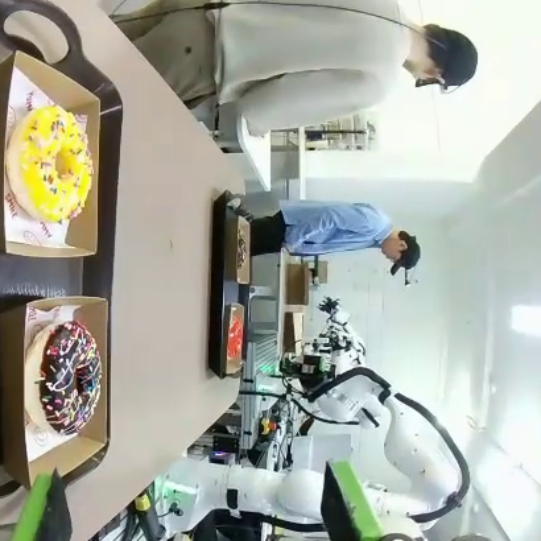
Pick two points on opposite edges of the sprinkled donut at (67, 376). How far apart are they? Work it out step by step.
True size ~ 9.0 cm
Edge pixels: (63, 323), (63, 433)
Apparent size = 433 - 323 = 110 px
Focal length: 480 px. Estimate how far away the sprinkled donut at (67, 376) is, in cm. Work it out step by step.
Depth = focal length * true size / apparent size = 480 * 9.0 / 110 = 39.3 cm
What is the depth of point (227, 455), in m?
2.90
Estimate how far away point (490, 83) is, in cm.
327.1
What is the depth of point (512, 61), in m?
2.85
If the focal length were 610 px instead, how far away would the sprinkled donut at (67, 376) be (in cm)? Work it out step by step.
Depth = focal length * true size / apparent size = 610 * 9.0 / 110 = 49.9 cm
